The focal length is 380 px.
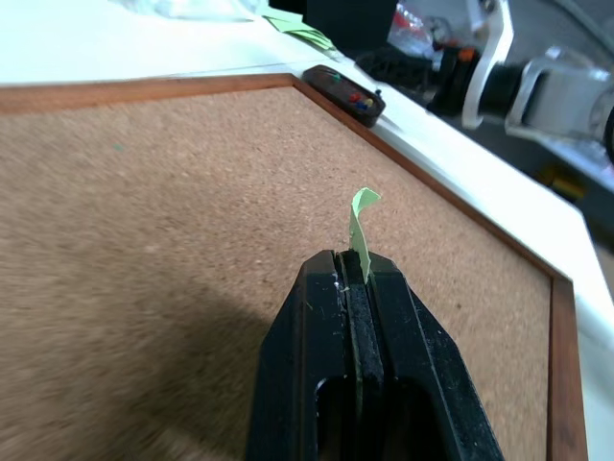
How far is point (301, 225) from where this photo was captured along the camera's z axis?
20.5 centimetres

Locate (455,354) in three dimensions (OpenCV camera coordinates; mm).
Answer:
(25, 21, 64)

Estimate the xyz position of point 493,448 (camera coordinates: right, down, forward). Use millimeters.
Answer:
(26, 30, 52)

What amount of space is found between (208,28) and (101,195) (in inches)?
13.77

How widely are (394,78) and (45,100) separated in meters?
0.30

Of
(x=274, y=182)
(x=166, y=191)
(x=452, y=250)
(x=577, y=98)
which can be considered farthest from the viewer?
(x=577, y=98)

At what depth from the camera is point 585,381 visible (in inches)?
8.61

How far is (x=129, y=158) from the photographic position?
0.18 meters

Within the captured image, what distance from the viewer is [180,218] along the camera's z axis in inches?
6.69

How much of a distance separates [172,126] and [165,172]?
0.156 ft

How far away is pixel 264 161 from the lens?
238mm

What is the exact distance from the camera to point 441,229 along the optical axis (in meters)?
0.28

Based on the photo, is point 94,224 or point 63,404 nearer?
point 63,404

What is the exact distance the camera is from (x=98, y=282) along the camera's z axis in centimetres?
12.9

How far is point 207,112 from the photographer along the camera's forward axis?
0.25m

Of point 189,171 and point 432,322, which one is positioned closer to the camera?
point 432,322

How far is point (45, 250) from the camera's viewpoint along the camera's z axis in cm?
13.0

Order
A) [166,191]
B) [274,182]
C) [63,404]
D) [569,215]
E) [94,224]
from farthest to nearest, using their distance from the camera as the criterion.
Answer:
[569,215]
[274,182]
[166,191]
[94,224]
[63,404]

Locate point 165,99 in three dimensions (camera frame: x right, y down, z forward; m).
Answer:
(-0.091, -0.086, 0.241)

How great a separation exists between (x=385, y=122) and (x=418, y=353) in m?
0.42

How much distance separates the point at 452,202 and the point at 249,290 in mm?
231

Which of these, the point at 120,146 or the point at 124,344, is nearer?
the point at 124,344

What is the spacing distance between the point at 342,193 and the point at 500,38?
0.21 meters
